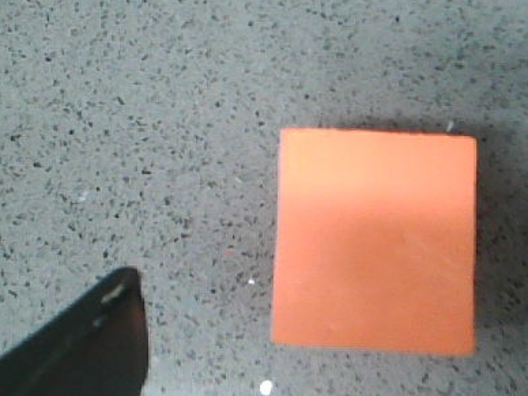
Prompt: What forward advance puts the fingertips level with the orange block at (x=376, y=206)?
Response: About 7.8 centimeters, forward only.

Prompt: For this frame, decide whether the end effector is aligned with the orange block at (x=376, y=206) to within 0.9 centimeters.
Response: No

